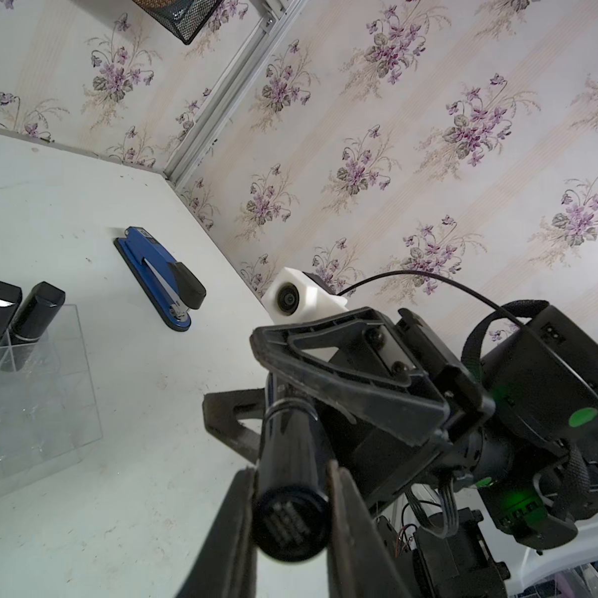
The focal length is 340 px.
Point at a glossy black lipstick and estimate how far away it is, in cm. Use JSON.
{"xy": [284, 456], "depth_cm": 8.6}
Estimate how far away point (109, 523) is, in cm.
26.3
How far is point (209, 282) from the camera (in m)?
0.59
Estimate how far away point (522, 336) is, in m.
0.20
